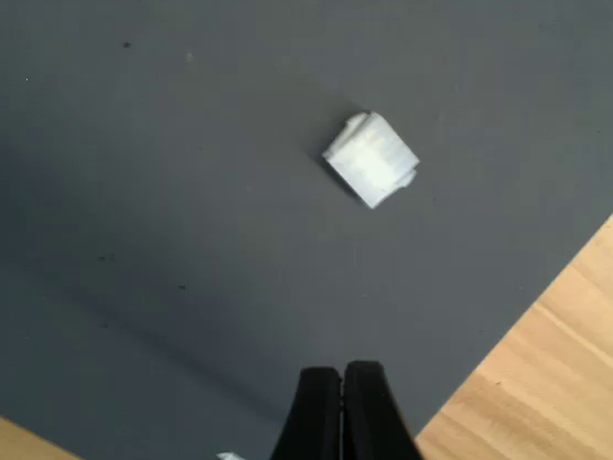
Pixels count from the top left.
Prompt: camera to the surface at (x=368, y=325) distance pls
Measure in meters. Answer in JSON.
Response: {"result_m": 0.266}

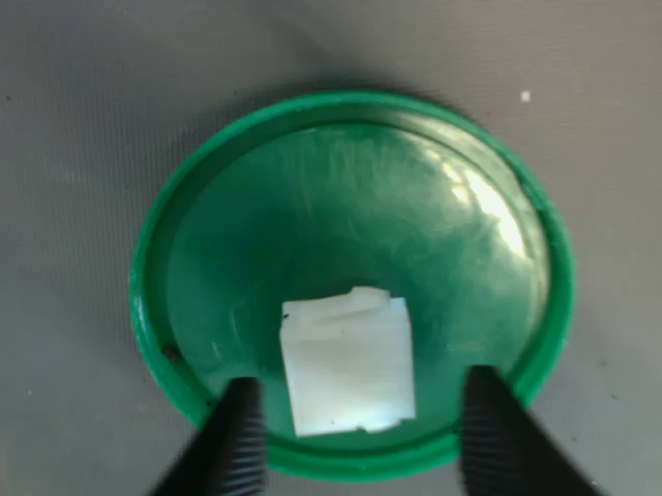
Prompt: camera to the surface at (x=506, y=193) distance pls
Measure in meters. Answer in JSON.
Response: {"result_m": 0.121}

